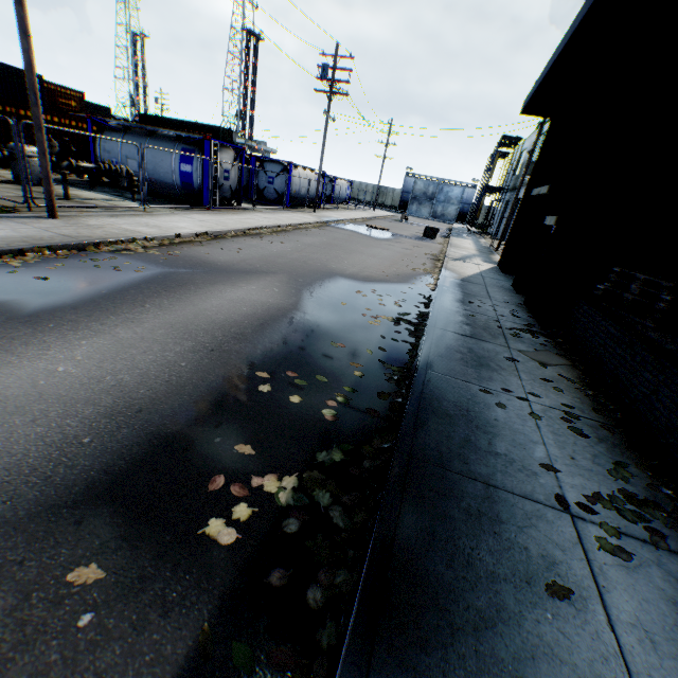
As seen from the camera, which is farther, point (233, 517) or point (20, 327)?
point (20, 327)

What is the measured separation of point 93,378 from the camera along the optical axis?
3596 millimetres

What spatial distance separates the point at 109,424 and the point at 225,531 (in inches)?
61.7

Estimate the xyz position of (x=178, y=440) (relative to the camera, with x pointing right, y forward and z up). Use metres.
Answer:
(-1.44, 3.03, -0.90)

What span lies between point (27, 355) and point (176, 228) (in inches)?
314

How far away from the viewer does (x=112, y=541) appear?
2164 mm

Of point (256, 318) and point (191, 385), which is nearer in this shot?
point (191, 385)

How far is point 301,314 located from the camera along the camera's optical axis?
6.39m

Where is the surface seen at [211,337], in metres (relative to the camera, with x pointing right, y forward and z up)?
(-1.85, 4.91, 0.02)

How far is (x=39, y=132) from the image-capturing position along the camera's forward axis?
8.10 m

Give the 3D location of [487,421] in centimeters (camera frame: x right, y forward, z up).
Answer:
(168, 383, -93)

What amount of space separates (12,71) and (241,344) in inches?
1517

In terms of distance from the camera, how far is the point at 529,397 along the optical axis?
452 cm

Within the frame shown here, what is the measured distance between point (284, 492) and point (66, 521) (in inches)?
56.7

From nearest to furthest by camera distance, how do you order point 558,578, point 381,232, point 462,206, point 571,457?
point 558,578 → point 571,457 → point 381,232 → point 462,206

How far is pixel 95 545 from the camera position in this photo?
2.13m

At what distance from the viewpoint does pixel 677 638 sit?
6.71ft

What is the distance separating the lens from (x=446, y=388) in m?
4.36

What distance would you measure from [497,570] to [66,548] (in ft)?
8.97

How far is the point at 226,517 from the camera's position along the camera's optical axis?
245 centimetres

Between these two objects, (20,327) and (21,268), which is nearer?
(20,327)

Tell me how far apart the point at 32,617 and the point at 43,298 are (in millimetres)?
4836

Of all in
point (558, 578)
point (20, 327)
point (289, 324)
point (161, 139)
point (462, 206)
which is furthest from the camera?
point (462, 206)
